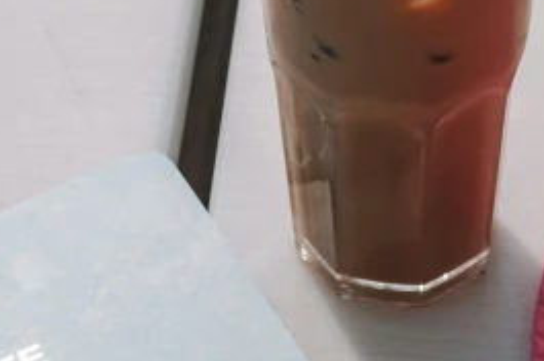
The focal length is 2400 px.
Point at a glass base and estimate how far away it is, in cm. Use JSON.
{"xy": [393, 290], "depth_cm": 71.7}
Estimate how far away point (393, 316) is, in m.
0.714
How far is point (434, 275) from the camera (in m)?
0.718
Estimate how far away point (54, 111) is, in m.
0.768
